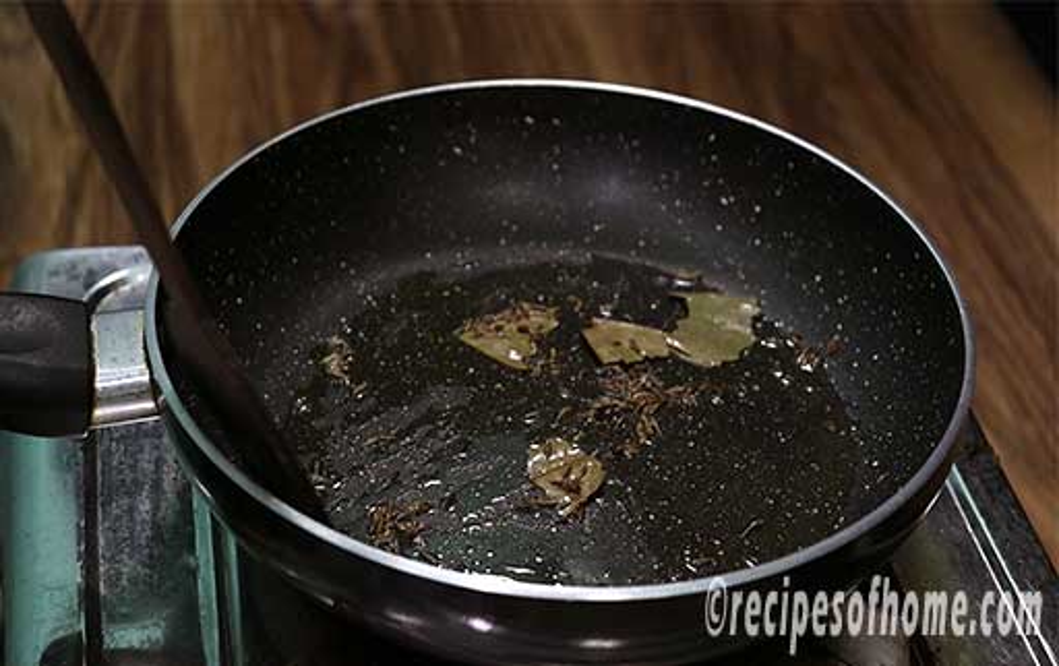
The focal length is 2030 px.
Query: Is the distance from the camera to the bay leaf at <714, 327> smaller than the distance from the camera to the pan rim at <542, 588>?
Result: No
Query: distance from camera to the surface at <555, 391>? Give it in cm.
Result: 67.1 centimeters
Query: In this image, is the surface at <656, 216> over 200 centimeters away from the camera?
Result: No
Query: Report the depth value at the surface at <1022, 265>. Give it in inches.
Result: 35.8 inches
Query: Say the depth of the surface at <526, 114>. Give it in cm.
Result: 74.2 centimeters
